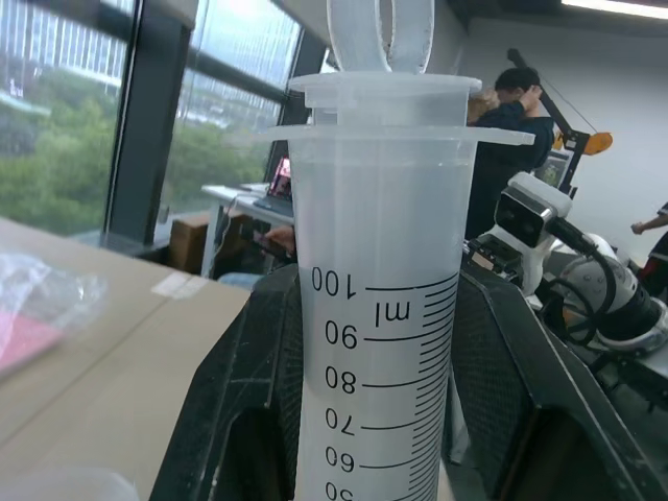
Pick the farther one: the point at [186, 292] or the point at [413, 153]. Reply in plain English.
The point at [186, 292].

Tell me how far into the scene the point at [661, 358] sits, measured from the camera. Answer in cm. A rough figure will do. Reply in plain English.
It's 36 centimetres away.

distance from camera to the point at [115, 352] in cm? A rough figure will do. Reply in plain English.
I'd say 45 centimetres.

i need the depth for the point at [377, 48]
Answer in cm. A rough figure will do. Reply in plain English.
Looks like 8 centimetres.

